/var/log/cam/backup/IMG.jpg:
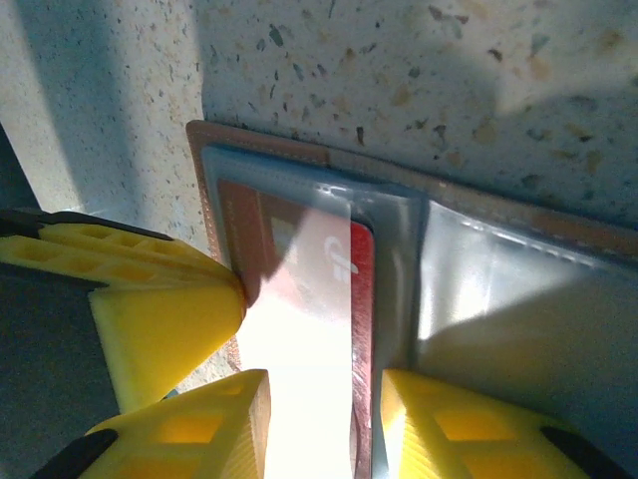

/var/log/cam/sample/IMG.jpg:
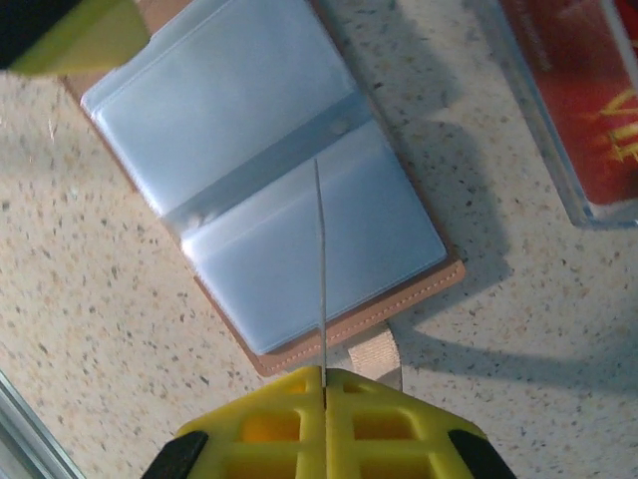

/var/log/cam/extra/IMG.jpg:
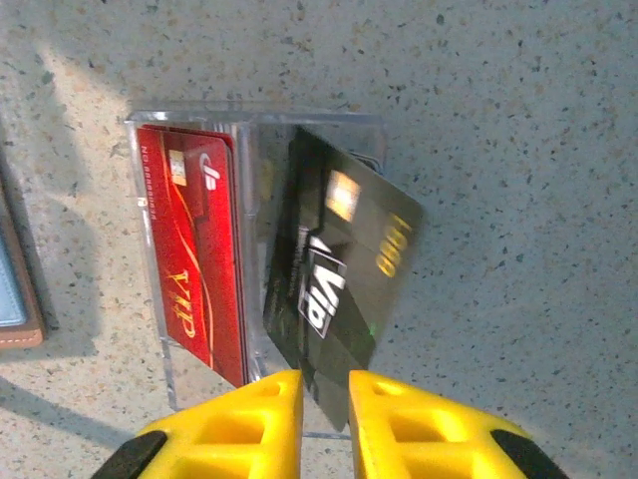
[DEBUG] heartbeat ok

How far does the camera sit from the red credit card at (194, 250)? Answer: Around 13.0 cm.
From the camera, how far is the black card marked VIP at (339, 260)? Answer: Around 11.2 cm.
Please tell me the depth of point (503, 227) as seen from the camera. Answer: Around 17.7 cm.
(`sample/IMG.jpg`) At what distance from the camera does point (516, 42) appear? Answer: Around 13.8 cm.
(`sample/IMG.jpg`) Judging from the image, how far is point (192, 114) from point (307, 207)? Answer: Around 5.7 cm.
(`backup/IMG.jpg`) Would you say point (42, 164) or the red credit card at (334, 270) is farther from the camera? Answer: Point (42, 164).
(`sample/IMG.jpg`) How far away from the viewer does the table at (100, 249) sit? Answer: Around 18.1 cm.
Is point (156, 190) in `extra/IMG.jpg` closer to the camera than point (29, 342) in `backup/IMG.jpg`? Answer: No.
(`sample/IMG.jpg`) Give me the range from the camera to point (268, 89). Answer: Around 14.7 cm.
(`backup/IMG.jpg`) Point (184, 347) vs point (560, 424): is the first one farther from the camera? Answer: Yes.
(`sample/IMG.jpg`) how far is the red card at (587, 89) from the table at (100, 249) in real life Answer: Around 20.6 cm.
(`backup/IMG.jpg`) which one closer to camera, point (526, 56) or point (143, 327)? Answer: Point (526, 56).
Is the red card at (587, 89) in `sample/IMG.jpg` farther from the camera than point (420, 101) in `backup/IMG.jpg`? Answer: Yes.
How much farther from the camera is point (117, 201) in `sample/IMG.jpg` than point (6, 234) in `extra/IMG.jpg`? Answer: 2.5 cm.
